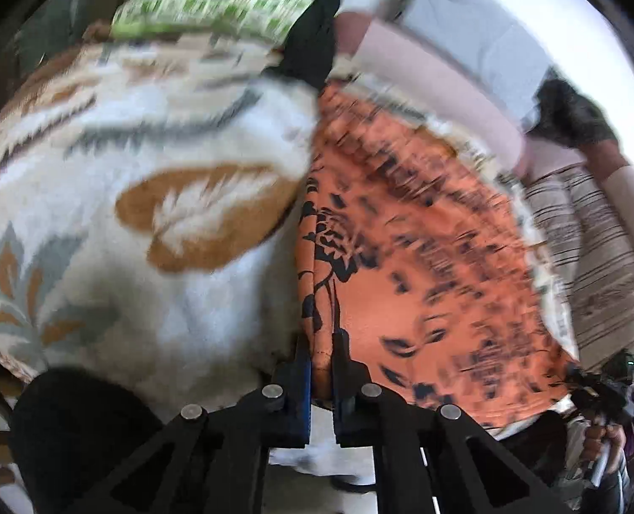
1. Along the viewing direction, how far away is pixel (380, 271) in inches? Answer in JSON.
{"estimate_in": 9}
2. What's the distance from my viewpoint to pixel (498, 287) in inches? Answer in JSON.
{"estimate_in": 12}
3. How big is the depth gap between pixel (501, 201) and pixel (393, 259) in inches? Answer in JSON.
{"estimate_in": 10}
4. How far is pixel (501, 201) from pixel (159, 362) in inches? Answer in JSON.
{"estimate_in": 26}
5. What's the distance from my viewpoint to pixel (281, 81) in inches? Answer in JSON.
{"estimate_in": 14}
